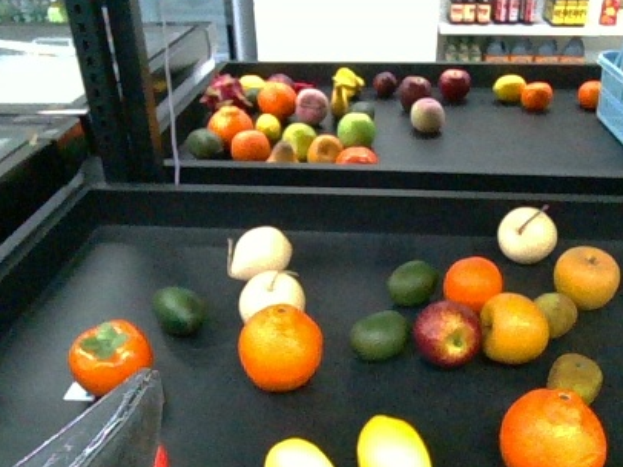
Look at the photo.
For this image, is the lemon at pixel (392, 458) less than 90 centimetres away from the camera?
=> Yes
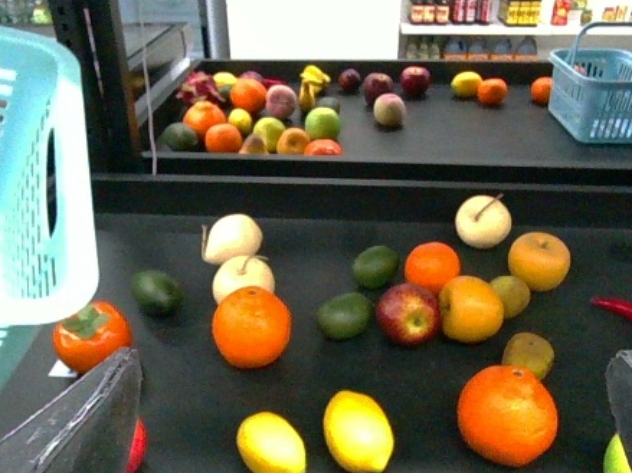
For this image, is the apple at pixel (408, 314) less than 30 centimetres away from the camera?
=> No
